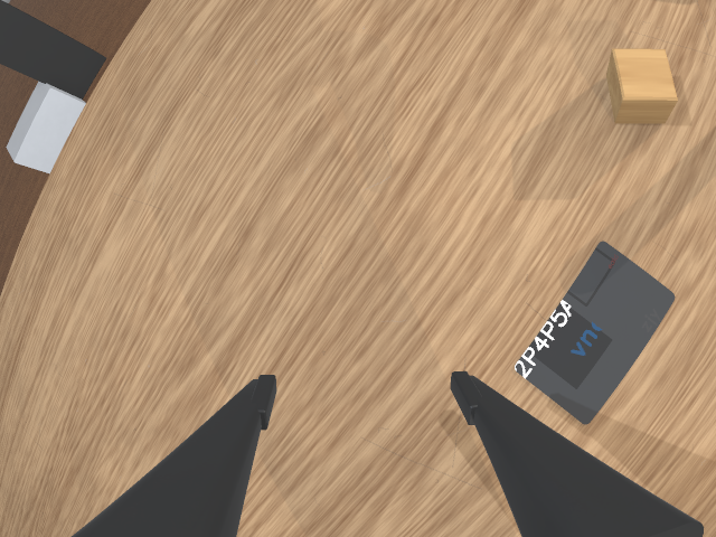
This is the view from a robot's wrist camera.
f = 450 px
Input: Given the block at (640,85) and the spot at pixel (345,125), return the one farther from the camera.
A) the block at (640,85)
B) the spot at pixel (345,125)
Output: B
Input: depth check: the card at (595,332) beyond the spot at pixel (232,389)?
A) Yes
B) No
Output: B
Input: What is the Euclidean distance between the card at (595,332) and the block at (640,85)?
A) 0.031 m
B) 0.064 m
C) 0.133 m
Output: C
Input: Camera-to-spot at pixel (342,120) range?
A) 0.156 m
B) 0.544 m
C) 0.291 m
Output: C
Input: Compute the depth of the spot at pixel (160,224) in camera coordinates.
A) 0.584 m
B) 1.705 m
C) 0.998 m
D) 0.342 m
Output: D
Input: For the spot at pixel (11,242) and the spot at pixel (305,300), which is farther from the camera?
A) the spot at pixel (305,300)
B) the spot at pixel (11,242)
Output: B
